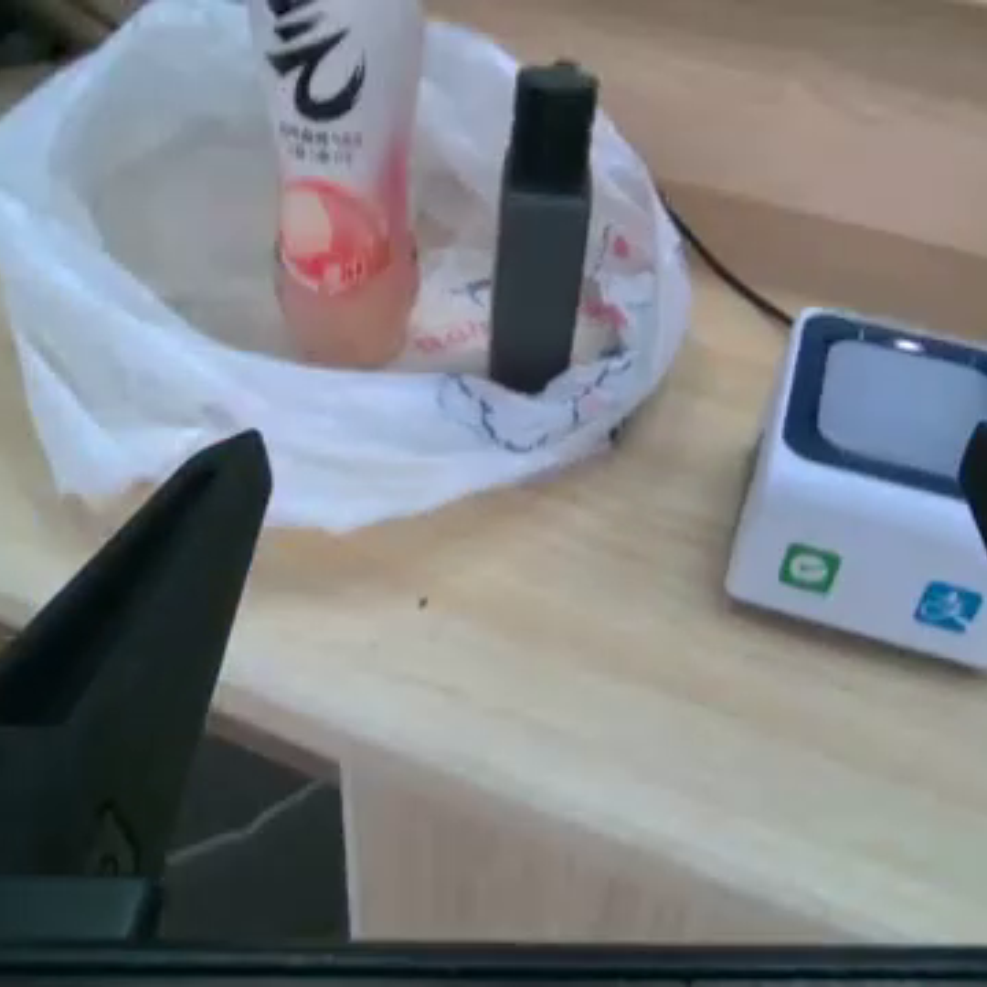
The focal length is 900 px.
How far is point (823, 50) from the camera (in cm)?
56.3
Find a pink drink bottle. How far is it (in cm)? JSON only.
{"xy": [335, 152], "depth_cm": 34.4}
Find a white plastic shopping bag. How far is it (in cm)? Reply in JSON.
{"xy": [152, 327], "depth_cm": 32.4}
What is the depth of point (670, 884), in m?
0.26
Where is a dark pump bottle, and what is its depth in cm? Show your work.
Location: (538, 234)
Endpoints: (497, 222), (587, 231)
Apparent size = √((587 − 497)² + (231 − 222)²) = 90 px
True size ≈ 3.4 cm
Depth = focal length × true size ÷ apparent size = 900 × 3.4 ÷ 90 = 34.0 cm
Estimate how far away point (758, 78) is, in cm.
58.5
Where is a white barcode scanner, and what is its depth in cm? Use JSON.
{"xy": [886, 494], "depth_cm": 28.6}
